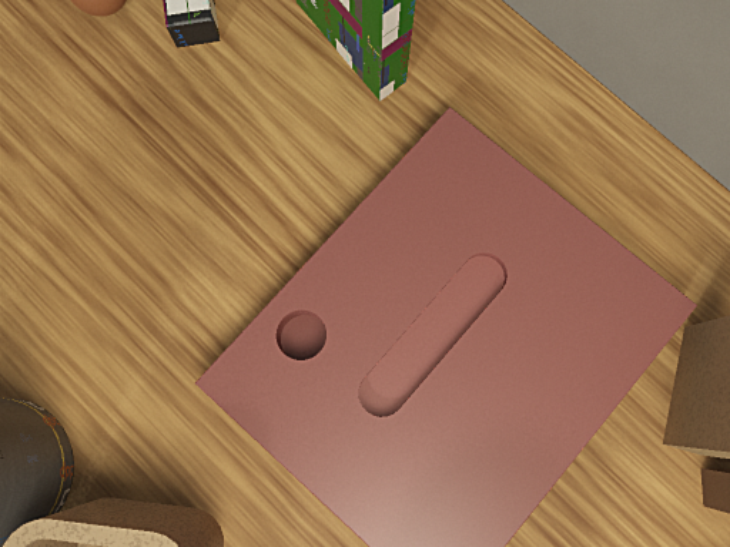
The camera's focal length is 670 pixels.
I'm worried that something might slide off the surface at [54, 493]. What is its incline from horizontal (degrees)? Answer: 90
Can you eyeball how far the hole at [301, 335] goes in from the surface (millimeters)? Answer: 16
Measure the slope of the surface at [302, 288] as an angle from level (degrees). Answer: 0
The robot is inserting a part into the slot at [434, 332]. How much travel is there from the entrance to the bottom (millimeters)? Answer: 6
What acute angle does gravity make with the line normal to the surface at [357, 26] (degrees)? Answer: 90
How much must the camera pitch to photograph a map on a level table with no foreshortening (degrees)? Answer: 12
